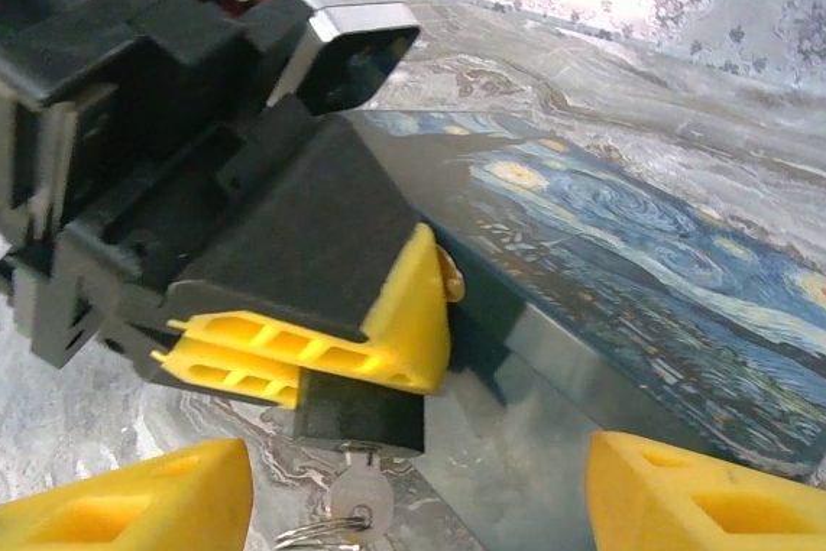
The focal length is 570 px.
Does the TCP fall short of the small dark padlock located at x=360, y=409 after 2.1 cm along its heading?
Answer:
Yep
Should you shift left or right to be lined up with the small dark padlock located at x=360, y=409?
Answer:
Left
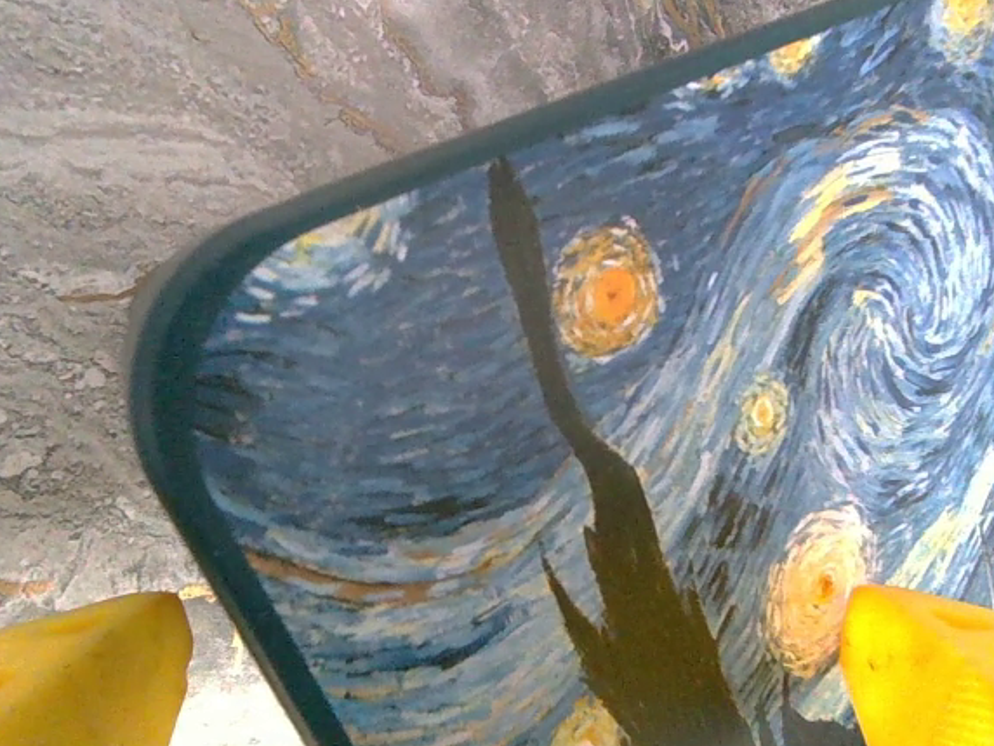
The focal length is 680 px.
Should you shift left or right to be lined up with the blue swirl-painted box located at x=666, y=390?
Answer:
Right
